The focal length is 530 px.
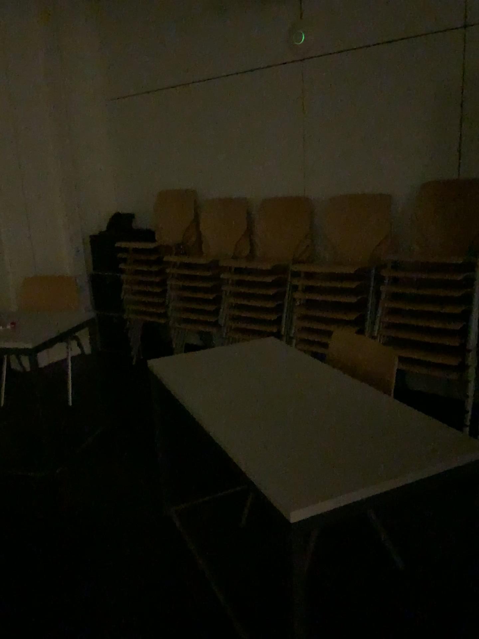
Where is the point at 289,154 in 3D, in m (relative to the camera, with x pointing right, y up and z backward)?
(0.35, 1.07, -3.62)

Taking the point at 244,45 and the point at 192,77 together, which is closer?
the point at 244,45

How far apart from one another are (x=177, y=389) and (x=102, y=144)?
3.38m

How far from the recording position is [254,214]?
3842 millimetres

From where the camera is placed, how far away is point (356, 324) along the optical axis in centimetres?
305

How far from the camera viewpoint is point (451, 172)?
2986 millimetres

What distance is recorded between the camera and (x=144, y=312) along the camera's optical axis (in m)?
4.12

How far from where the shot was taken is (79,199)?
15.2 feet

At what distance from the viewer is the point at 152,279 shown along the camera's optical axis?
156 inches

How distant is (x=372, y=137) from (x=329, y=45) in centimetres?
64

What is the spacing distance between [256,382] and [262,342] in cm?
46

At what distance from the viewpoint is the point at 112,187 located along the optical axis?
15.5 feet

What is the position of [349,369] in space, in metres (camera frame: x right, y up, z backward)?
(0.43, -0.22, -2.05)

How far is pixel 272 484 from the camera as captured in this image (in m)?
1.26

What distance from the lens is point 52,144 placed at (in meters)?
4.33

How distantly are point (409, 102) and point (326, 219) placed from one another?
844mm

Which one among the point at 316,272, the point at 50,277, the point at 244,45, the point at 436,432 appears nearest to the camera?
the point at 436,432

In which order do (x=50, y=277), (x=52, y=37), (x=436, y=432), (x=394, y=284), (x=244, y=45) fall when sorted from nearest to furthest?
(x=436, y=432)
(x=394, y=284)
(x=244, y=45)
(x=50, y=277)
(x=52, y=37)

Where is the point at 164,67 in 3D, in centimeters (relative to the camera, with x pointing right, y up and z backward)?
(-58, 191, -416)

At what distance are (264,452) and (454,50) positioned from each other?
2506 mm

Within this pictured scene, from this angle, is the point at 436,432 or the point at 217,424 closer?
the point at 436,432

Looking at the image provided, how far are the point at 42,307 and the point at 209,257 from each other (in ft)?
3.91
